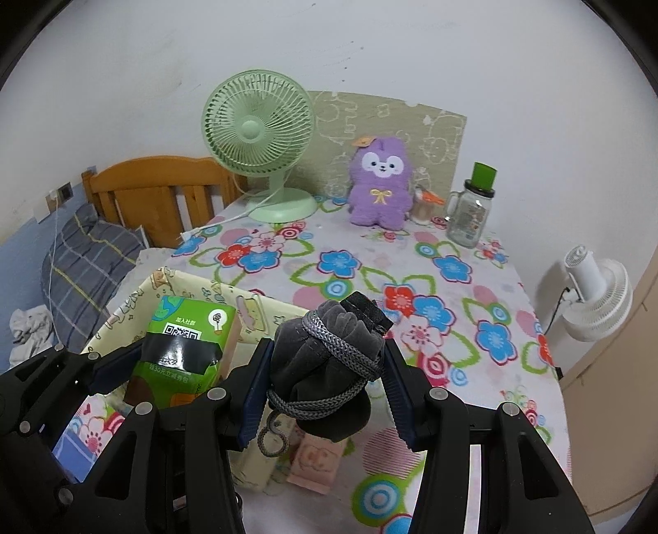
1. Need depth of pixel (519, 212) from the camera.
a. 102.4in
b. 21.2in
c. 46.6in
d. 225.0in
b
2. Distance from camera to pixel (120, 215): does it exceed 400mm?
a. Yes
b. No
a
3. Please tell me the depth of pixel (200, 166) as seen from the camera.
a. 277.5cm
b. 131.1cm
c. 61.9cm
c
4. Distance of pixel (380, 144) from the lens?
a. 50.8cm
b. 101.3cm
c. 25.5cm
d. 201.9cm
a
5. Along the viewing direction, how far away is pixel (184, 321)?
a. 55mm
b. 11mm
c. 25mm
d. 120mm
d
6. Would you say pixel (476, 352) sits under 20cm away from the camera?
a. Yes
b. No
b
